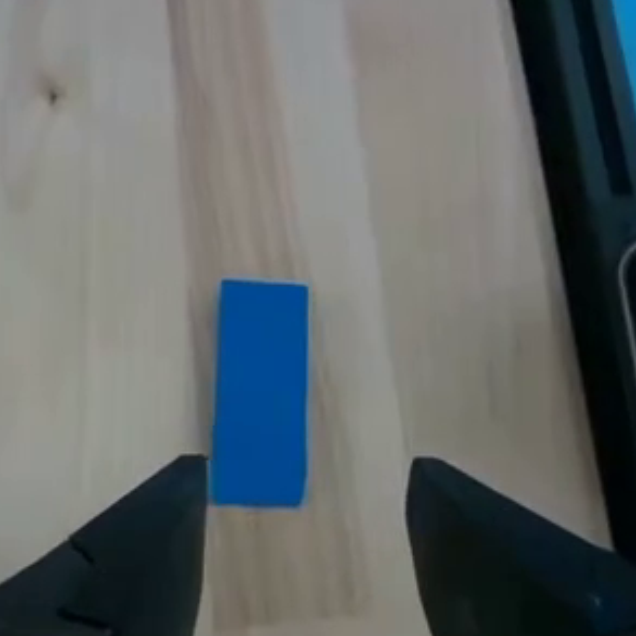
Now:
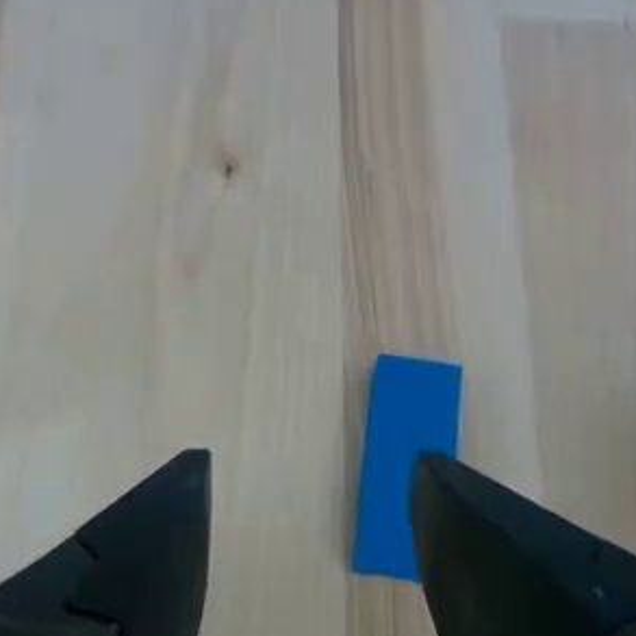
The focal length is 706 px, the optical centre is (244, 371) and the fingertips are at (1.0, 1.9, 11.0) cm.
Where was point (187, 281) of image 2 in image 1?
[15, 216]
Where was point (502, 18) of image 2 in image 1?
out of view
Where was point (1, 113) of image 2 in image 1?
out of view
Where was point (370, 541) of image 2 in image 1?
[226, 472]
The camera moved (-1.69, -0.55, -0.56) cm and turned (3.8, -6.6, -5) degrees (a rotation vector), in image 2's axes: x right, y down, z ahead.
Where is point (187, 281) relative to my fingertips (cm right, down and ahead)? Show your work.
In image 1: (15, 216)
Lens distortion: small
Without the rotation = (15, 216) rotated by (-3.8, 6.6, 5) degrees = (116, 253)
Parallax in x = 116 - 187 = -71 px
Pixels from centre = 116 - 244 = -128 px
Depth = (focal length * move right - pixels from centre * move ahead) / parallax = (706 * (-1.69) - (-128) * (-0.56)) / (-71) = (-1193.14 - 71.68) / (-71) = -1264.82 / (-71) = 17.8 cm
Right of the camera = (x - centre x) * depth / focal length = (187 - 244) * 17.8 / 706 = -1.4 cm
Down from the camera = (y - centre y) * depth / focal length = (281 - 371) * 17.8 / 706 = -2.3 cm
Offset = (right, down, depth) - fingertips = (-1.4, -2.3, 17.8) - (1.0, 1.9, 11.0) = (-2.4, -4.2, 6.8) cm
Would closing now pinch that exact spot? no
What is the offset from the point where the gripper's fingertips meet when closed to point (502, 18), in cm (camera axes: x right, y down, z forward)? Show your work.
In image 1: out of view, so can't triangulate
Depth by eye ~ 20.5 cm
Right of the camera ~ 7.6 cm
Down from the camera ~ -10.4 cm
Offset = (right, down, depth) - fingertips = (7.6, -10.4, 20.5) - (1.0, 1.9, 11.0) = (6.6, -12.3, 9.5) cm
Would closing now pinch that exact spot? no
